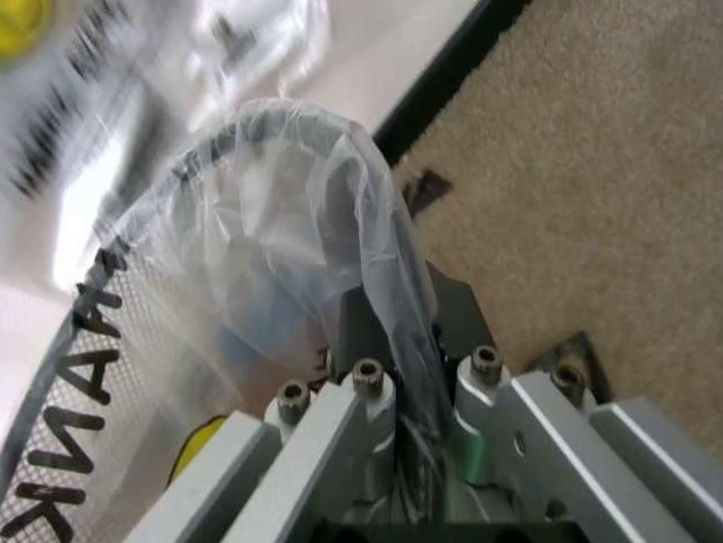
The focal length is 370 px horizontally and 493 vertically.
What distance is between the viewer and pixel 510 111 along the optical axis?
1.337 feet

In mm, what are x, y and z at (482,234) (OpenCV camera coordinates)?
(127, -29, 391)

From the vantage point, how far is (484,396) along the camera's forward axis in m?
0.089

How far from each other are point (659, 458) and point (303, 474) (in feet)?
0.208

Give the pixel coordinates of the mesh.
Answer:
[131, 329]

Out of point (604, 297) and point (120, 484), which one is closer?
point (120, 484)

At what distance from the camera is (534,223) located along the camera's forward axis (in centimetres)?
36.2

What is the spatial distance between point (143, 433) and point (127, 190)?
193 millimetres

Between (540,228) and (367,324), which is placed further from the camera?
(540,228)

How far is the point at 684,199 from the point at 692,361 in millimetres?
96

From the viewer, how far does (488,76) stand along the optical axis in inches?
17.13

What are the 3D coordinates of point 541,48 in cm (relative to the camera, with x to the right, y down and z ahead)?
(19.6, -18.2, 40.4)

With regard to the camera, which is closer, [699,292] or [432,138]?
[699,292]

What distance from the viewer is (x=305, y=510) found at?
60 mm

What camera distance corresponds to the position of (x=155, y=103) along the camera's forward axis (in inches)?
12.12

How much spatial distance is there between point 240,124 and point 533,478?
137 mm

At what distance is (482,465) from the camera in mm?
94

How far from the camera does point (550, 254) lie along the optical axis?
345mm
